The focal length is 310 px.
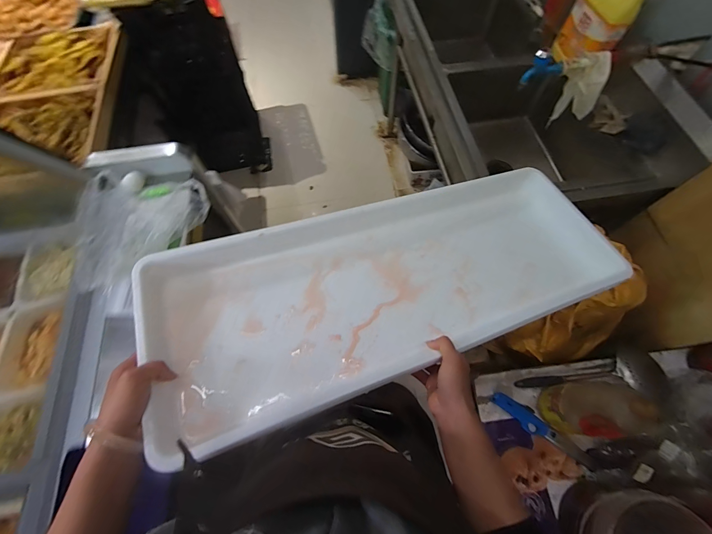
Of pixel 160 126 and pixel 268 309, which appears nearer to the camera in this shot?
pixel 268 309

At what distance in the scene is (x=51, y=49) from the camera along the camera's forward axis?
936 mm

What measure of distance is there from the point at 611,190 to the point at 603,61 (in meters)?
0.308

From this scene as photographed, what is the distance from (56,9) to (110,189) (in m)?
0.885

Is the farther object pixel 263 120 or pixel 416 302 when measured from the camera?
pixel 263 120

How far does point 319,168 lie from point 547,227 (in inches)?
51.52

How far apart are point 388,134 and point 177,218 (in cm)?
131.1

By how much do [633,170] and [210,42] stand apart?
1673 millimetres

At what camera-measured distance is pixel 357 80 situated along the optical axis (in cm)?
188.9

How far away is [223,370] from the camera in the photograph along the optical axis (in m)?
0.427

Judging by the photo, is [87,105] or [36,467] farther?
[87,105]

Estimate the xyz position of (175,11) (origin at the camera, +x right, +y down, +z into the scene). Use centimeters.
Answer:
(-70.5, -99.5, 120.4)

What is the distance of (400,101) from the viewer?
152.8 centimetres

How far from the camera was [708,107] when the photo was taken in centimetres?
73.6

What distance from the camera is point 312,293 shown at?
0.495 m

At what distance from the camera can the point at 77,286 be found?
66.1 centimetres

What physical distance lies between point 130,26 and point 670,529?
1.917 m

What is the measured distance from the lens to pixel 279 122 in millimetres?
1731

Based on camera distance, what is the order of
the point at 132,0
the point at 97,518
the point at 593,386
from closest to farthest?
the point at 97,518 → the point at 593,386 → the point at 132,0

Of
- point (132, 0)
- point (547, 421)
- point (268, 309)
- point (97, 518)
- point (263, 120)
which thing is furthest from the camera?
point (263, 120)

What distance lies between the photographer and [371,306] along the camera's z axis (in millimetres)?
500

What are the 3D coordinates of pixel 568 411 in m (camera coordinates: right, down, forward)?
(0.452, 0.307, 0.656)

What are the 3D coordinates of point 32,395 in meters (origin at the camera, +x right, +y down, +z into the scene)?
(-0.813, 0.322, 0.774)
